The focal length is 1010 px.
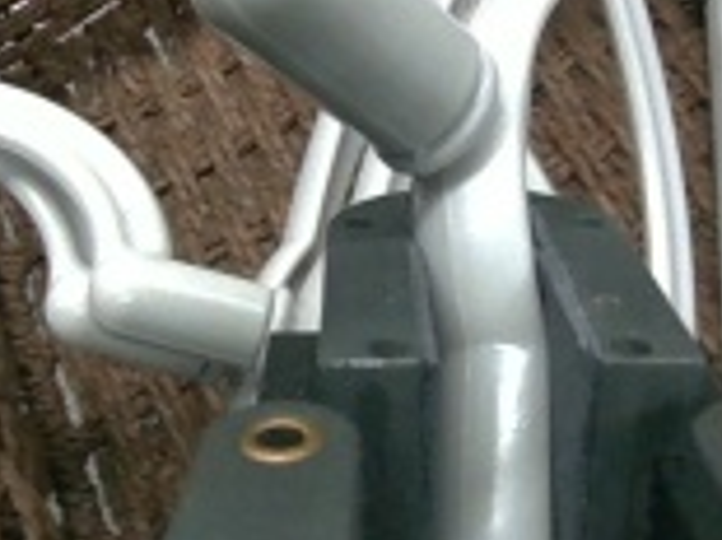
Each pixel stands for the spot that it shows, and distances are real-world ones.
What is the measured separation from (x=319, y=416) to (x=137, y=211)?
9.0cm

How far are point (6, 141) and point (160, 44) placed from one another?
0.414 ft

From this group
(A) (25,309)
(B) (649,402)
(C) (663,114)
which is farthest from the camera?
(A) (25,309)

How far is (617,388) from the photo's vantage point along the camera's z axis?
0.08m

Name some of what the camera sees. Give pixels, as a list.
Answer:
- grey plastic hanger (491, 421)

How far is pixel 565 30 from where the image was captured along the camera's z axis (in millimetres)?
251

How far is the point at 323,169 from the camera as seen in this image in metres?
0.22

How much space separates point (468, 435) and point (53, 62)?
22.5 centimetres

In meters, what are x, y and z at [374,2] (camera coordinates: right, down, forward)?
(0.001, -0.022, 0.081)

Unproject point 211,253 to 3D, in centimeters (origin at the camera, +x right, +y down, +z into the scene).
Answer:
(-3.6, -0.4, 24.6)

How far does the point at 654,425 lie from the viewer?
8.0 cm

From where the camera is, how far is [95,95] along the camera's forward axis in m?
0.27

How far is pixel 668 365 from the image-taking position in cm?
7.9

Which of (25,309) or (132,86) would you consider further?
(132,86)

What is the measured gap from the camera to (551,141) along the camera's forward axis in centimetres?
24.0

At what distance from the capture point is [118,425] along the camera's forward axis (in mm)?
232

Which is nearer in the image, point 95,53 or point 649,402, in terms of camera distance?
point 649,402
